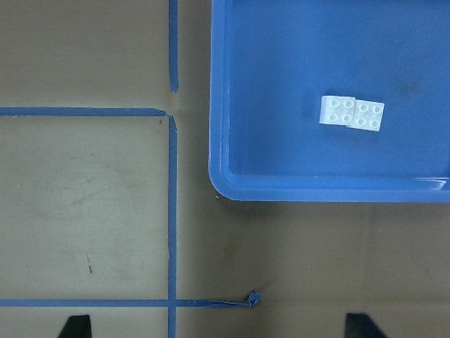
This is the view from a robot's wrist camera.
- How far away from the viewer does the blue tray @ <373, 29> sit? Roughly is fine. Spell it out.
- Forty-eight centimetres.
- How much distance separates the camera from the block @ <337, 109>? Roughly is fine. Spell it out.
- Forty-seven centimetres.
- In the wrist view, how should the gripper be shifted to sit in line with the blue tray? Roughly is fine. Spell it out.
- Right twenty centimetres / up nineteen centimetres.
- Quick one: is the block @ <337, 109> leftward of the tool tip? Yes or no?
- No.
